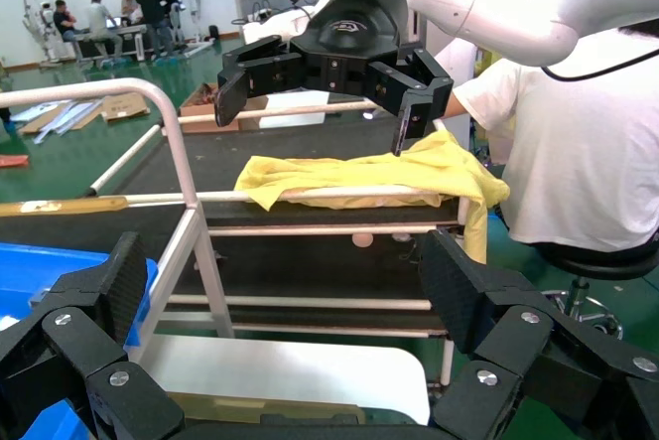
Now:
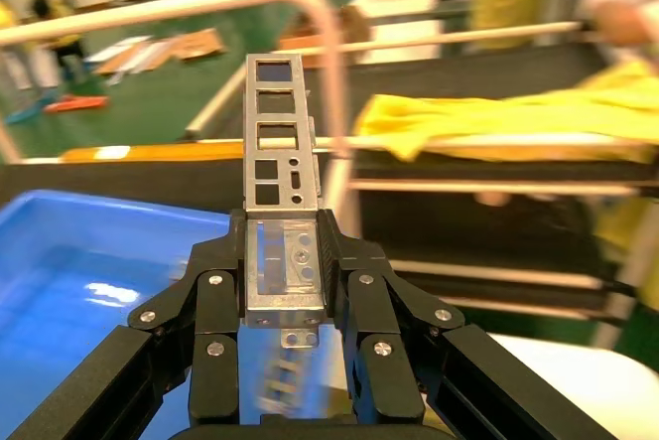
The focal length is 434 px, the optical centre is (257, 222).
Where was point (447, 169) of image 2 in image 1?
[302, 216]
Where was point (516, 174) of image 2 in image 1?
[353, 218]
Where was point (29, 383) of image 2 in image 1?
out of view
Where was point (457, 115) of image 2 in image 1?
[310, 172]
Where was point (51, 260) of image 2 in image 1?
out of view
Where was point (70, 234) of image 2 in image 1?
out of view
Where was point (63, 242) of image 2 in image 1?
out of view
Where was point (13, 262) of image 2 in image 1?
out of view
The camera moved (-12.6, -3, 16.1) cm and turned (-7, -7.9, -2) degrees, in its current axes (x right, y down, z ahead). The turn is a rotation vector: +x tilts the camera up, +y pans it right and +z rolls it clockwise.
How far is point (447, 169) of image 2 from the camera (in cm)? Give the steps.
In image 1: (302, 216)
Lens distortion: small
Corrected for the turn = (302, 216) rotated by (7, 7.9, 2) degrees = (366, 164)
Shift in x = 366 - 447 = -81 px
Pixels from centre = 366 - 257 = 109 px
Depth = (focal length × move right - pixels from centre × move ahead) / shift = (434 × (-12.6) - 109 × 16.1) / (-81) = (-5468.4 - 1754.9) / (-81) = -7223.3 / (-81) = 89.2 cm
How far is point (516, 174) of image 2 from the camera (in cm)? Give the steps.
In image 1: (353, 218)
Lens distortion: small
Corrected for the turn = (353, 218) rotated by (7, 7.9, 2) degrees = (420, 168)
Shift in x = 420 - 516 = -96 px
Pixels from centre = 420 - 257 = 163 px
Depth = (focal length × move right - pixels from centre × move ahead) / shift = (434 × (-12.6) - 163 × 16.1) / (-96) = (-5468.4 - 2624.3) / (-96) = -8092.7 / (-96) = 84.3 cm
